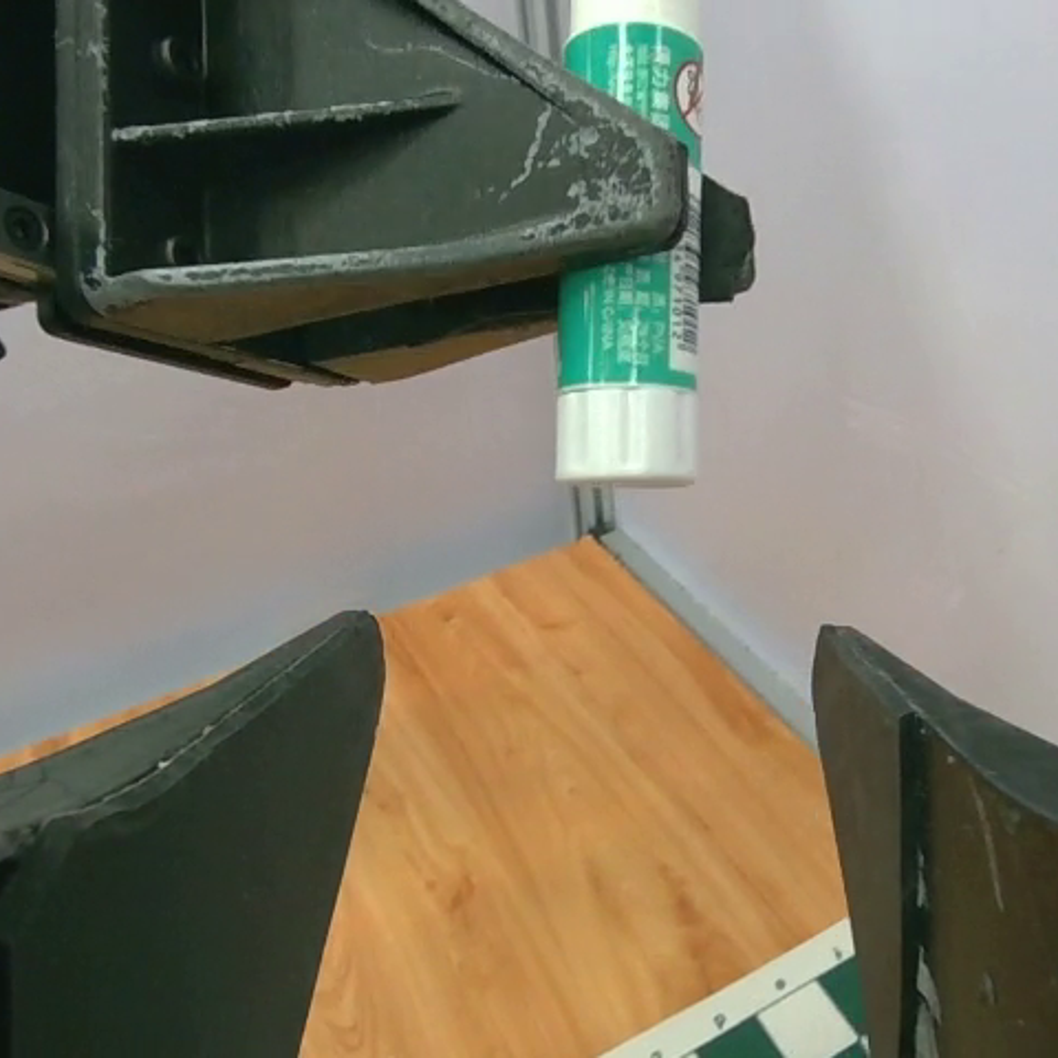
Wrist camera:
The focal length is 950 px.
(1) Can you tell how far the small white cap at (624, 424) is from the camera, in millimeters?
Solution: 120 millimeters
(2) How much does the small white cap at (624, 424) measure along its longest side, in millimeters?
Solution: 18 millimeters
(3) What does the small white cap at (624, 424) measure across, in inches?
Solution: 0.5 inches
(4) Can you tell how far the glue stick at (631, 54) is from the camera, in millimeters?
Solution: 122 millimeters
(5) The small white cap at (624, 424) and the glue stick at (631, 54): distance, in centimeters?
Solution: 4.9 centimeters
